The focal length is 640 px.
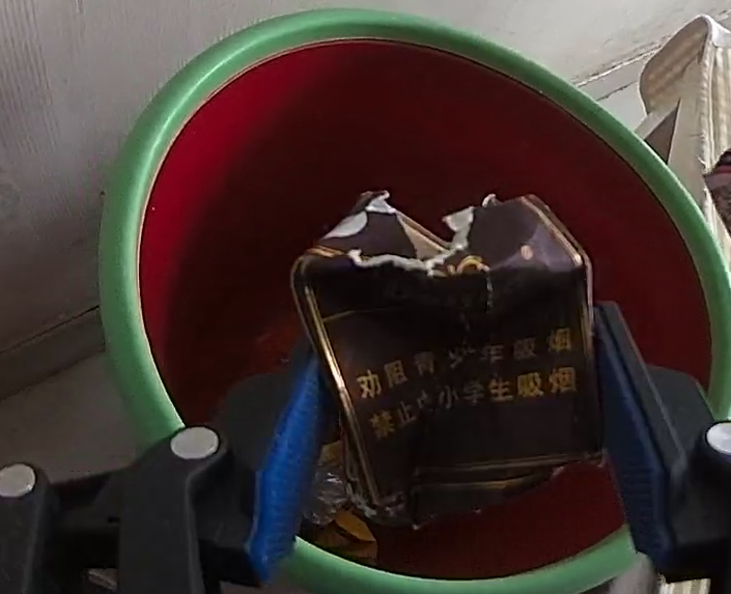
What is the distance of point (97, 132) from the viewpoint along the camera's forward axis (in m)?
0.358

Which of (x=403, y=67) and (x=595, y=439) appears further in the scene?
(x=403, y=67)

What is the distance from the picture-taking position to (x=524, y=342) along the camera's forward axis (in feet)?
0.357

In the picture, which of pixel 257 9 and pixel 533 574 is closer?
pixel 533 574

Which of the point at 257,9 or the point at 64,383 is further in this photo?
the point at 64,383

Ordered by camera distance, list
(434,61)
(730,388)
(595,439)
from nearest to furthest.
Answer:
1. (595,439)
2. (730,388)
3. (434,61)

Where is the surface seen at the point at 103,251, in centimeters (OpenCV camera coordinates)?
(-8.3, -1.1, 19.0)

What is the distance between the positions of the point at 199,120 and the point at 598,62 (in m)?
0.765

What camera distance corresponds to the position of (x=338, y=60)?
26.9 cm

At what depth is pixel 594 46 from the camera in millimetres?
750

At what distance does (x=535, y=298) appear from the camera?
10.5 centimetres

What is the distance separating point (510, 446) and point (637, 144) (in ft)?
0.696

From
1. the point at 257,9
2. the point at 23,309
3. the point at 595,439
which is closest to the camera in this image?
the point at 595,439

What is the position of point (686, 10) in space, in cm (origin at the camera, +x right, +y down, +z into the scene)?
(52.4, -45.7, 87.2)

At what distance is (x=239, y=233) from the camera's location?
337 mm

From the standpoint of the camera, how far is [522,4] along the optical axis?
0.531 meters

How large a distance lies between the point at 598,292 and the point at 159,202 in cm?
21.8

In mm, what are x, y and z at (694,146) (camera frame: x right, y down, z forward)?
(194, -84, 335)

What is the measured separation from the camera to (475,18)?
0.503m

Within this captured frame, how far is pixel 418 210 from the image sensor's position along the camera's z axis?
358 mm

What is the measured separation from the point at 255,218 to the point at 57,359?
1.263 feet

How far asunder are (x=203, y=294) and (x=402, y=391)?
0.249 meters
